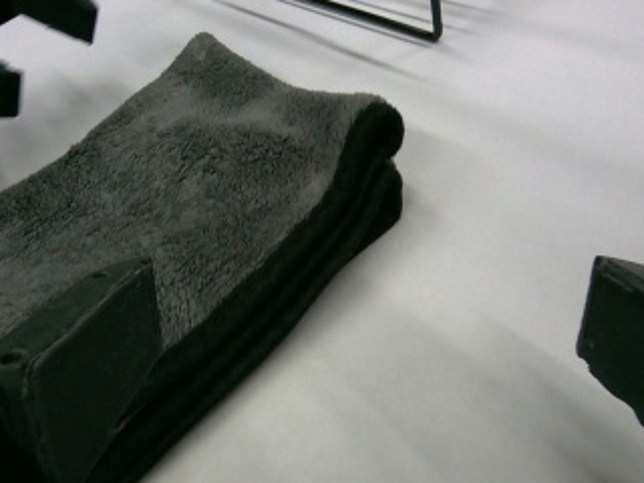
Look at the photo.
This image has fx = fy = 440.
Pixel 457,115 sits 18 cm from the camera.
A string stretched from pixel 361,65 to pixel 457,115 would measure 7 cm.
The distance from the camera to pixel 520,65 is 19 cm.
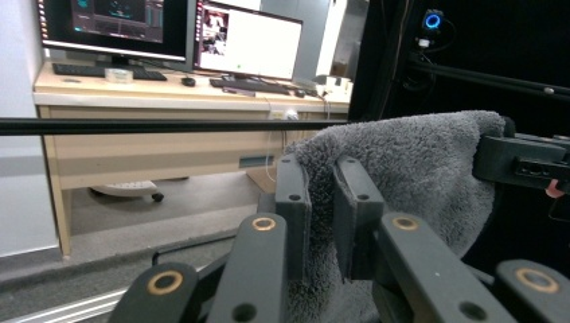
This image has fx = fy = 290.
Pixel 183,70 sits 170 cm from the camera.
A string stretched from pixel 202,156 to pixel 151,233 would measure 49 cm.
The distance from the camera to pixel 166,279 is 6 cm.
